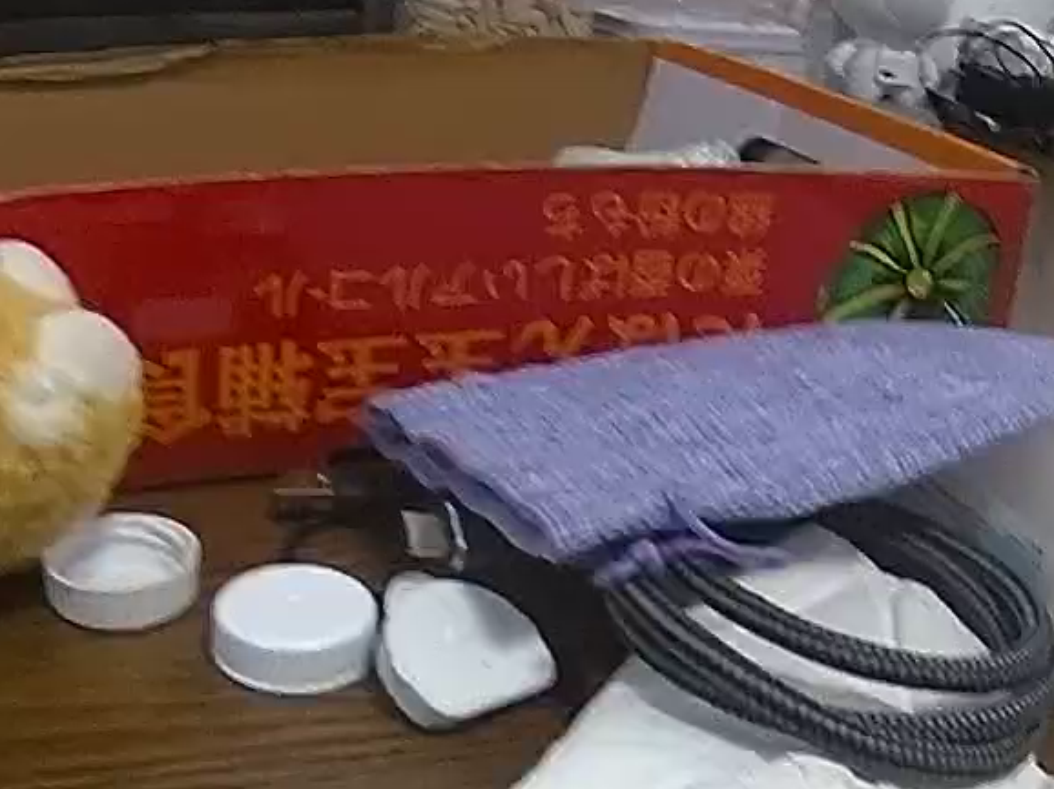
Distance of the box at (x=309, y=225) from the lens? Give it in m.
0.274m
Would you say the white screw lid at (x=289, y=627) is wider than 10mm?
yes
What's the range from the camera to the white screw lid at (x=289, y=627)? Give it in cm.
23.5cm
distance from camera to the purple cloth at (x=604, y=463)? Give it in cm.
22.4cm
